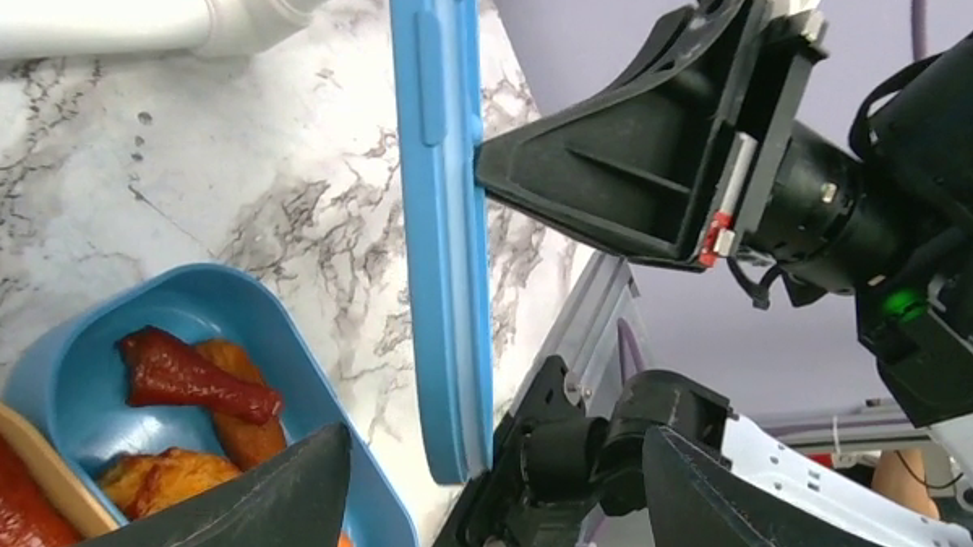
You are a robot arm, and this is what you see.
[INFO] gripper-closest of the blue tray at (x=433, y=7) and the horizontal pipe at (x=52, y=18): blue tray
